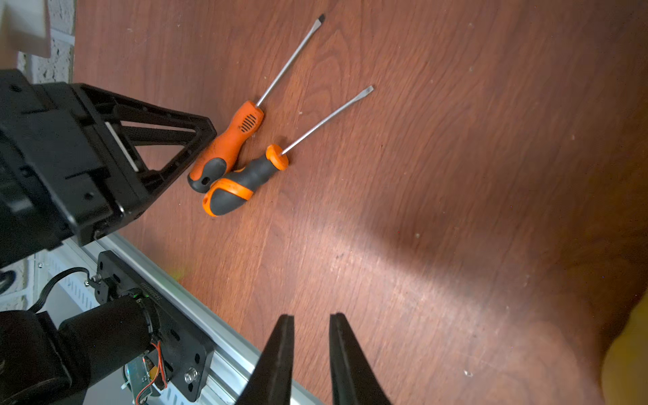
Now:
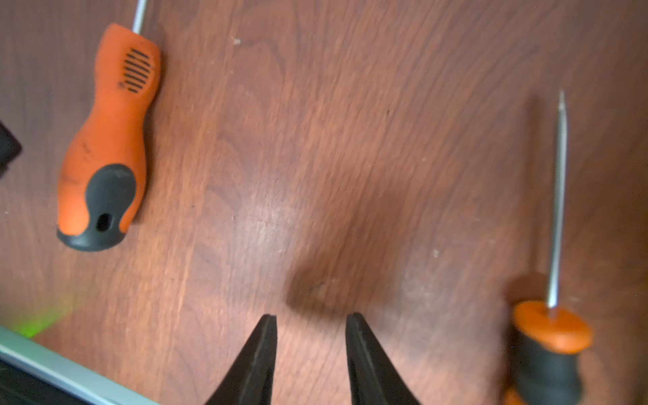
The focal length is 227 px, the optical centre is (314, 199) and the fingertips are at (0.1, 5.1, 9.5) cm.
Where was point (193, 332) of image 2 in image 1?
[265, 283]
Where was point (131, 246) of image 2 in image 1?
[236, 225]
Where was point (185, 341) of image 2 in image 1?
[259, 290]
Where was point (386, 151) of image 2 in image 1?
[381, 168]
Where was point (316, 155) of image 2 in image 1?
[340, 171]
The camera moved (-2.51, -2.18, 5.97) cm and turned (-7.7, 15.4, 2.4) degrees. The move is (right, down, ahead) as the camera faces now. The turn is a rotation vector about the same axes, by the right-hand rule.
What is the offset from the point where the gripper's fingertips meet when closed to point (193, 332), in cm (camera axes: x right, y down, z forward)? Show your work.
Match in image 1: (265, 283)
Lens distortion: small
Without the rotation = (265, 283) rotated by (7.7, -15.4, -2.4) degrees = (202, 259)
Parallax in y = 259 − 332 = -73 px
Pixels from centre = 259 − 199 = 60 px
Depth = (focal length × move down − pixels from centre × move ahead) / parallax = (227 × (-2.18) − 60 × 5.97) / (-73) = (-494.86 − 358.2) / (-73) = -853.06 / (-73) = 11.7 cm
Right of the camera ≈ -6.2 cm
Down from the camera ≈ 6.4 cm
From the fingertips = (right, down, depth) − fingertips = (-6.2, 6.4, 11.7) − (0.1, 5.1, 9.5) = (-6.3, 1.3, 2.2) cm
Between the fingers? no
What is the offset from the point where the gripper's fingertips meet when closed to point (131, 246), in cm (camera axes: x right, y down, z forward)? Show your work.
Match in image 1: (236, 225)
Lens distortion: small
Without the rotation = (236, 225) rotated by (7.7, -15.4, -2.4) degrees = (160, 201)
Parallax in y = 201 − 246 = -45 px
Pixels from centre = 201 − 199 = 2 px
Depth = (focal length × move down − pixels from centre × move ahead) / parallax = (227 × (-2.18) − 2 × 5.97) / (-45) = (-494.86 − 11.94) / (-45) = -506.8 / (-45) = 11.3 cm
Right of the camera = (x − centre x) × depth / focal length = (131 − 314) × 11.3 / 227 = -9.1 cm
Down from the camera = (y − centre y) × depth / focal length = (246 − 199) × 11.3 / 227 = 2.3 cm
From the fingertips = (right, down, depth) − fingertips = (-9.1, 2.3, 11.3) − (0.1, 5.1, 9.5) = (-9.2, -2.8, 1.8) cm
Between the fingers? no
